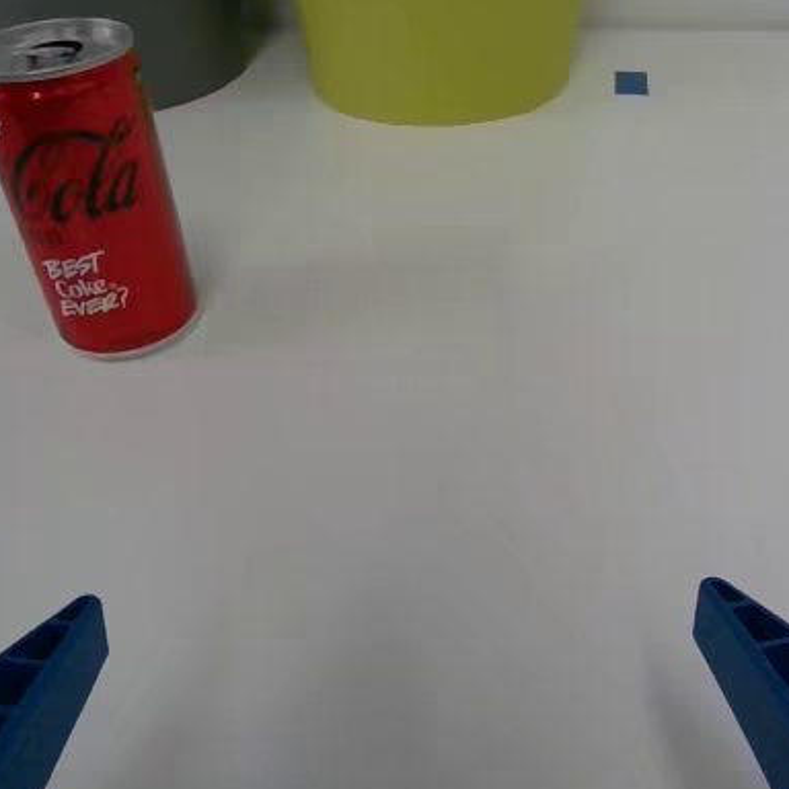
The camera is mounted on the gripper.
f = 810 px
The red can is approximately 48 mm in width.
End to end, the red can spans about 109 mm.
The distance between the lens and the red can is 242 mm.
